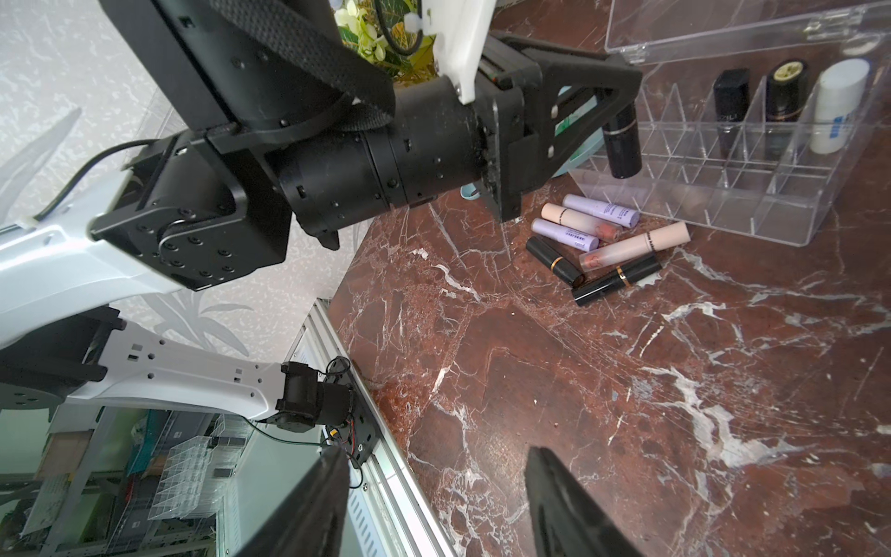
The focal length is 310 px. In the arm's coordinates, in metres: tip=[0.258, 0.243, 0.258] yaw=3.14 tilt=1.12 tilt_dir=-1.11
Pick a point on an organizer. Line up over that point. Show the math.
Organizer: pixel (790, 184)
Where the gripper would land: (644, 457)
Offset right in the picture: about 0.149 m
Offset up in the picture: about 0.180 m
Picture right, in the arm's axes = (cos(yaw), sin(yaw)) = (cos(3.14), sin(3.14)) = (-1.000, 0.002)
Picture up, in the arm's axes = (-sin(yaw), cos(yaw)) = (-0.002, -1.000)
Move = offset right * picture right + offset up * picture up = 0.149 * (-1.000, 0.002) + 0.180 * (-0.002, -1.000) = (-0.149, -0.180) m
Target = tip + move = (0.258, 0.243) + (-0.149, -0.180) = (0.109, 0.063) m
Distance to move = sqrt((-0.149)^2 + (-0.180)^2) = 0.234 m
Lined up before the move (within 0.02 m)? 0.234 >= 0.02, so no
